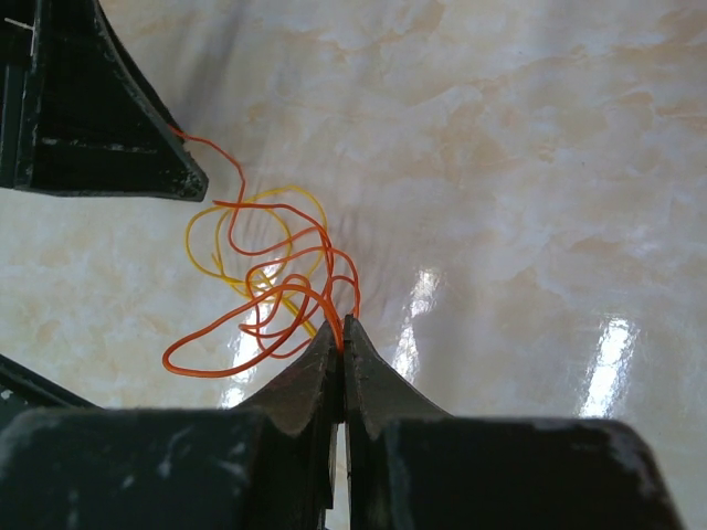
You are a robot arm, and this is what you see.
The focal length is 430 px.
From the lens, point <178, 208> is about 27 cm away.
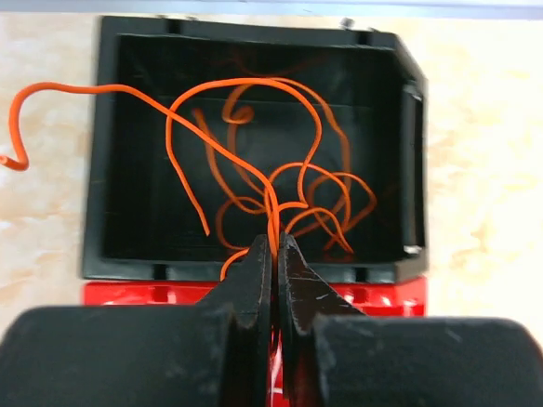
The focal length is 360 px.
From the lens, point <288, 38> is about 17 cm away.
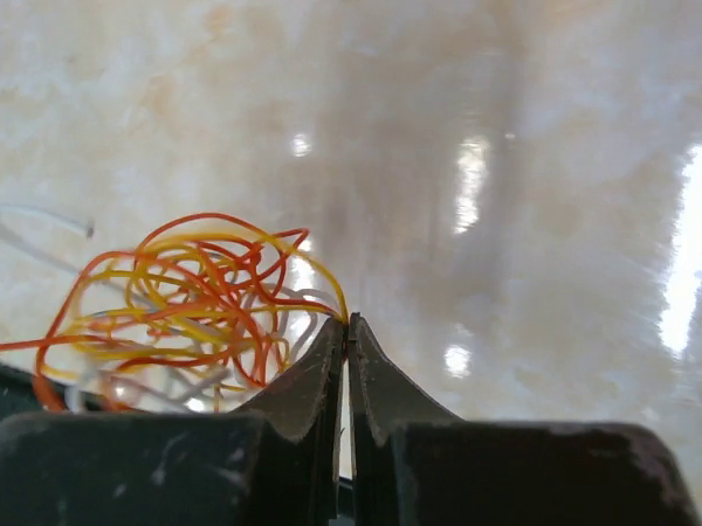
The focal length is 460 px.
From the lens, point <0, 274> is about 31 cm away.
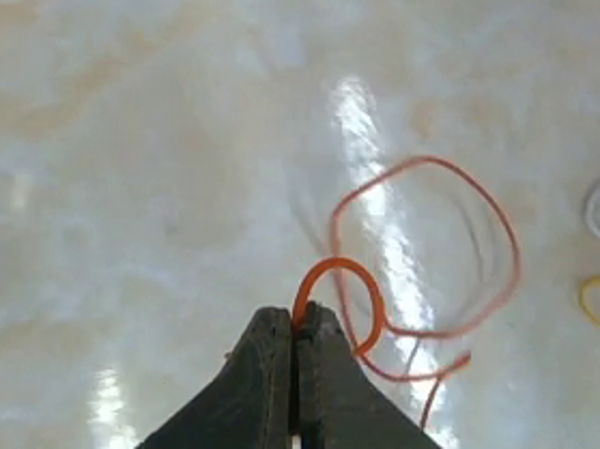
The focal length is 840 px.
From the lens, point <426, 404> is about 31 cm away.
